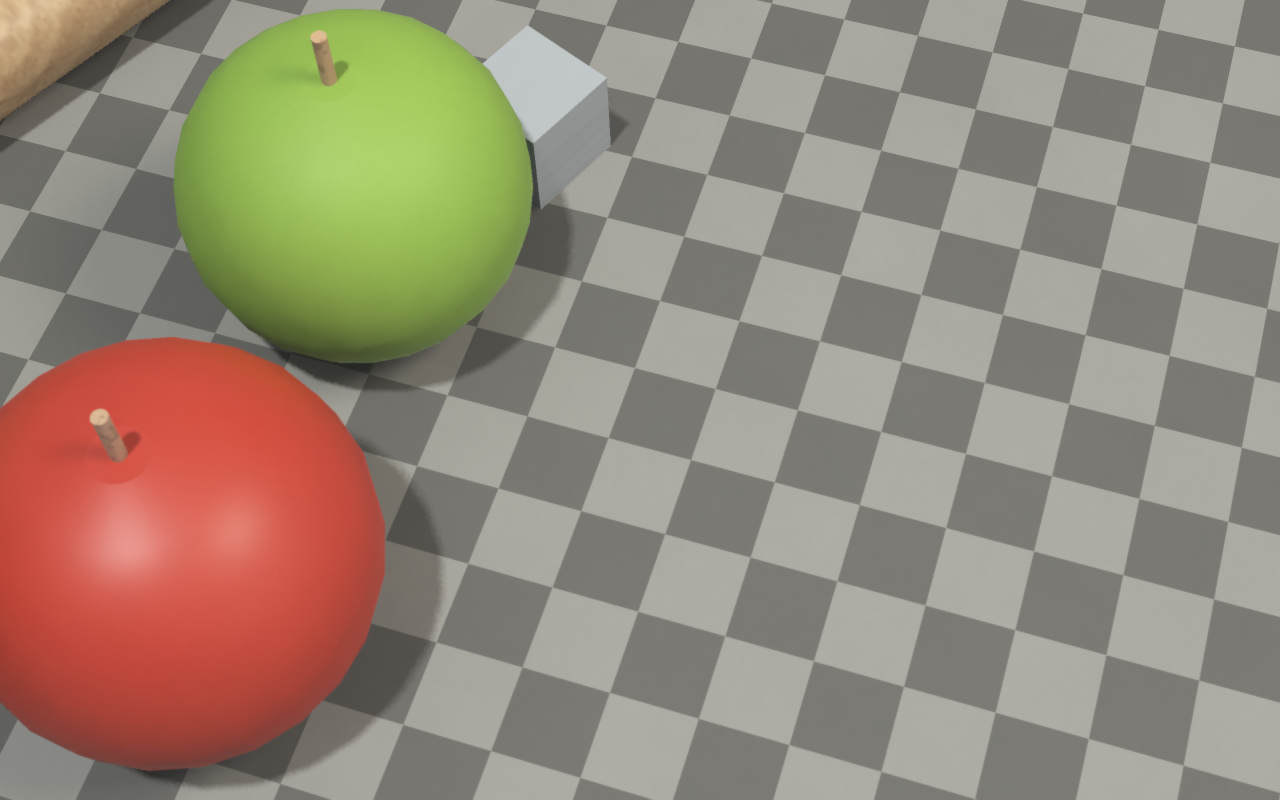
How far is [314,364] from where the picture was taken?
343mm

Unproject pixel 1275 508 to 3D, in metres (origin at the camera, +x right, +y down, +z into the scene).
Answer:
(0.107, 0.018, 0.324)

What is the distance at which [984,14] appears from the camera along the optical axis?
0.381 metres

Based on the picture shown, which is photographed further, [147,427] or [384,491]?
[384,491]

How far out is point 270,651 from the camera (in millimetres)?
268

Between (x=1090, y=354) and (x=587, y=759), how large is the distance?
0.115 metres

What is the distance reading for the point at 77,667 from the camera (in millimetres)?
262

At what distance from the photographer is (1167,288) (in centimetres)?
34.7

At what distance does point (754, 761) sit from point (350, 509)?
7.6 cm

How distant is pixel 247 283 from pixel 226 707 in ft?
0.241

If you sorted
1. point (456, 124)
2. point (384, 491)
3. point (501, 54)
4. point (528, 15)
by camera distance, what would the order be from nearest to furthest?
point (456, 124)
point (384, 491)
point (501, 54)
point (528, 15)

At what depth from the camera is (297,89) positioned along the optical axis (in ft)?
0.996

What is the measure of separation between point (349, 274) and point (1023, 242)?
0.126m

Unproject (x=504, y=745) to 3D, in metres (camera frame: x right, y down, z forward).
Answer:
(-0.021, 0.055, 0.305)

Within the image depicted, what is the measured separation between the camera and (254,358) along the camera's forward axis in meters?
0.287

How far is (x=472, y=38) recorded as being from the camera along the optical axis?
0.381 metres

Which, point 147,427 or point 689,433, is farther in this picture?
point 689,433

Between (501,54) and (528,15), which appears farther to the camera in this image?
(528,15)

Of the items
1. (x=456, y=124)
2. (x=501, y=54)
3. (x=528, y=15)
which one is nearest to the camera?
(x=456, y=124)

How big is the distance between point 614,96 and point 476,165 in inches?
2.81

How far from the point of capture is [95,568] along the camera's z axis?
260mm

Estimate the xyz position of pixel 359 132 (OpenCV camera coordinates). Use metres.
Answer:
(-0.044, -0.042, 0.300)

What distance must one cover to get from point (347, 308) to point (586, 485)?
52 mm
